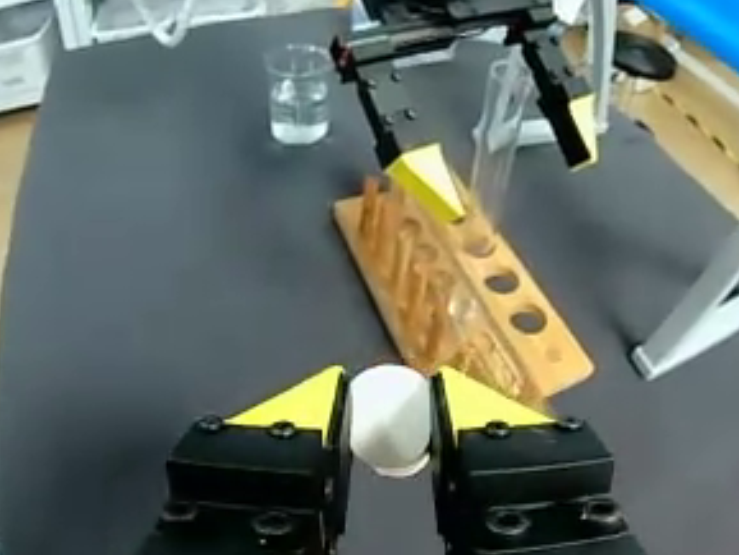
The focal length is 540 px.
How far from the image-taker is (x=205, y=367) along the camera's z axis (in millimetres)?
361

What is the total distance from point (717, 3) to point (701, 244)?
0.251m

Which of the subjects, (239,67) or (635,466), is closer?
(635,466)

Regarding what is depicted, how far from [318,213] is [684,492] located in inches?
14.35

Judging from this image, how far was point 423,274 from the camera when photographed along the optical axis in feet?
1.143

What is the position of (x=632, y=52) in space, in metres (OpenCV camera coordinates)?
(0.943, -0.770, 1.633)

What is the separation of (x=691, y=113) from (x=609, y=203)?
6.946 feet

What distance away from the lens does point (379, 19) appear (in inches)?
10.24

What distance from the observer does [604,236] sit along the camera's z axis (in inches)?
17.95

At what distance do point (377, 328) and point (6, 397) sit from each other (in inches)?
11.12

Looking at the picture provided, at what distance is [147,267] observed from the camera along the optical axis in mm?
414

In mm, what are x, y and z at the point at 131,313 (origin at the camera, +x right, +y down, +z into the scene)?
(-180, 33, 383)

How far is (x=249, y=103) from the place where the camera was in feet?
1.866

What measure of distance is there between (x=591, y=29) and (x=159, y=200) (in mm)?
457

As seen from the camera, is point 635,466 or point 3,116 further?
point 3,116

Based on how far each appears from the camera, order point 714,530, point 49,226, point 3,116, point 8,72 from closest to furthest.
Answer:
point 714,530
point 49,226
point 8,72
point 3,116

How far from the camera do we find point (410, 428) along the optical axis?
0.360ft

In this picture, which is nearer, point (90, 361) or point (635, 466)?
point (635, 466)

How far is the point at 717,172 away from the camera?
180.3cm

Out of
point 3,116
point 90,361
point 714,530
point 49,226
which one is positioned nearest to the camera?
point 714,530

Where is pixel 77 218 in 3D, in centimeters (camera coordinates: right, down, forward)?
(-26.7, -4.3, 44.1)

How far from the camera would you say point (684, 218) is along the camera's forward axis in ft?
1.552

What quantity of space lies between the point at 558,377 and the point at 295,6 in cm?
205.2
